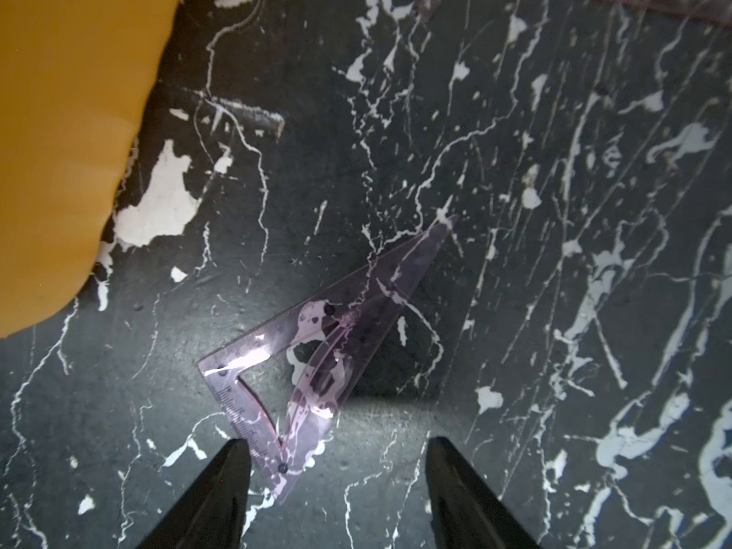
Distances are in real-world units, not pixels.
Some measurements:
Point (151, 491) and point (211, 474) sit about 10 cm from each other.
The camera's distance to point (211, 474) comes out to 7 cm.
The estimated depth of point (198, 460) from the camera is 13 cm.
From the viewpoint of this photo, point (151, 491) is 13 cm away.
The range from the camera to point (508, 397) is 13 cm.
